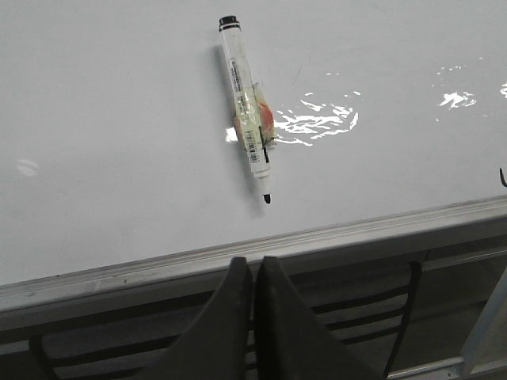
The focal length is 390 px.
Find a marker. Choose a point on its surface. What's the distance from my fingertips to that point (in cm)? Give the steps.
Where the fingertips would meet: at (252, 285), depth ≈ 11.6 cm
Marker: at (245, 102), depth ≈ 27.7 cm
Ahead = object depth - fingertip depth = 27.7 - 11.6 = 16.1 cm
Right of the fingertips ≈ -0.5 cm
Down from the fingertips ≈ -8.4 cm
Straight-line distance = √(ahead² + right² + down²) = √(16.1² + (-0.5)² + (-8.4)²) = 18.2 cm
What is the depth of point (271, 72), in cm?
30.3
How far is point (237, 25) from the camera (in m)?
0.269
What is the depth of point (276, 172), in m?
0.309
